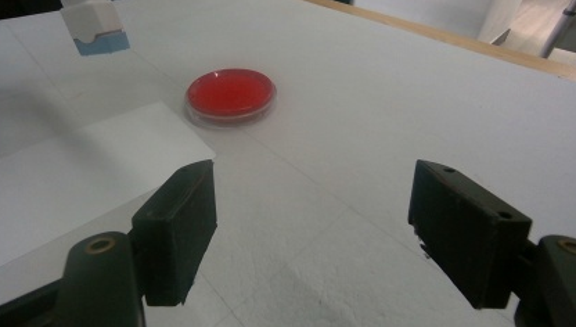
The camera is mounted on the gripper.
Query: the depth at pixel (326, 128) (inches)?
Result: 9.8 inches
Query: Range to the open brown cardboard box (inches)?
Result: Not found
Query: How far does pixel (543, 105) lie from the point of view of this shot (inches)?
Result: 10.8 inches
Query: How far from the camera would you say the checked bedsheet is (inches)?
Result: Not found
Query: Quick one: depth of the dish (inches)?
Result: 10.4 inches
